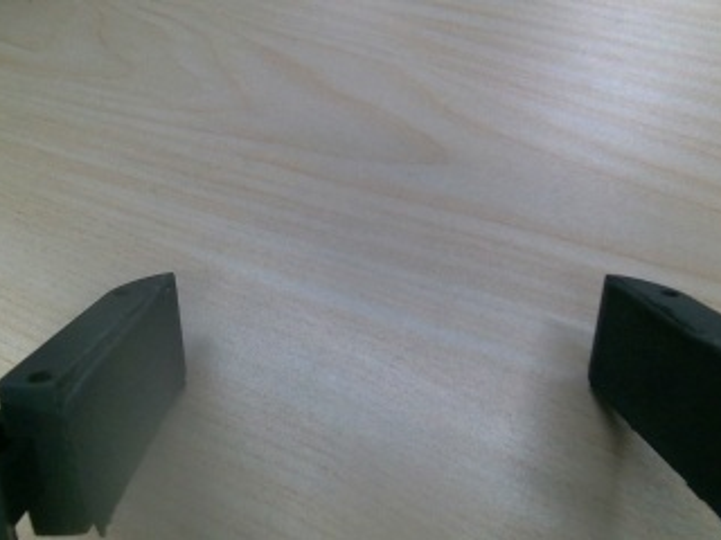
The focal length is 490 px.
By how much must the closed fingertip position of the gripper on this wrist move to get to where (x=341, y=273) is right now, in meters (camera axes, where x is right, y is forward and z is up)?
(-0.009, -0.001, 0.008)

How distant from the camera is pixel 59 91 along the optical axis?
135 millimetres

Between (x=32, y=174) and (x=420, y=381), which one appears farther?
(x=32, y=174)

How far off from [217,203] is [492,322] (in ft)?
0.232

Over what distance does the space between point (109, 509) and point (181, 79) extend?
11.6 cm

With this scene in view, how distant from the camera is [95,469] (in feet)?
0.202

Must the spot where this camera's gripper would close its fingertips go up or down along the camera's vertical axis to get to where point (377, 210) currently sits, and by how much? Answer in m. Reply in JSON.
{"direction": "up", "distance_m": 0.023}

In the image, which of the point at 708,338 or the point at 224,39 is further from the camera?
the point at 224,39

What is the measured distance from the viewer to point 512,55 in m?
0.147

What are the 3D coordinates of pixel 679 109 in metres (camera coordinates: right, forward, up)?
(0.089, 0.138, 0.045)

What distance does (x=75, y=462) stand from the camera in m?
0.058

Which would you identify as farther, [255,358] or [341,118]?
[341,118]

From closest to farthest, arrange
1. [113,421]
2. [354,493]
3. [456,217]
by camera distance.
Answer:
[113,421], [354,493], [456,217]

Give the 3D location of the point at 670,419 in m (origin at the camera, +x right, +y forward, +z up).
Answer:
(0.045, 0.072, -0.022)

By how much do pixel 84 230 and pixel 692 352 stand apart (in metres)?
0.123

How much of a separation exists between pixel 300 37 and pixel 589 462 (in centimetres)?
13.6

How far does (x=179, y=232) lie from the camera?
0.115 metres

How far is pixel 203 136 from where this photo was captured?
0.129m

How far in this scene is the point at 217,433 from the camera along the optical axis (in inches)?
3.72

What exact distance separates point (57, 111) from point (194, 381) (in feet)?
0.295

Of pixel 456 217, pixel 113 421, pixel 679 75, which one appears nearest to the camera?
pixel 113 421

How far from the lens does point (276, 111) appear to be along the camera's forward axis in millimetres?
134

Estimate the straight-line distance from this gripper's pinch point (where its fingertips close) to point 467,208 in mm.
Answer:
33

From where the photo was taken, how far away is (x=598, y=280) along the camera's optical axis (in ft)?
0.371

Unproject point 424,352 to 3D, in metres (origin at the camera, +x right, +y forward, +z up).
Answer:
(0.013, 0.104, -0.017)

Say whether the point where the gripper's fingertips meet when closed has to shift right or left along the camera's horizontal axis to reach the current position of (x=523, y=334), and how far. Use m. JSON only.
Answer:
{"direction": "right", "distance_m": 0.030}
